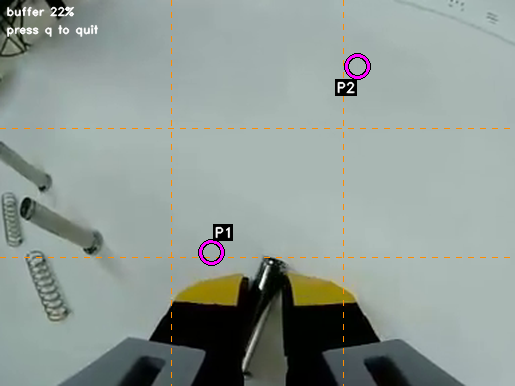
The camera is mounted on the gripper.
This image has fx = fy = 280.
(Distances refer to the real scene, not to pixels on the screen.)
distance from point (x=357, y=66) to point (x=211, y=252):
0.155 meters
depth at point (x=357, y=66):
0.177 meters
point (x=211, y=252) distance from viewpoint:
0.145 meters
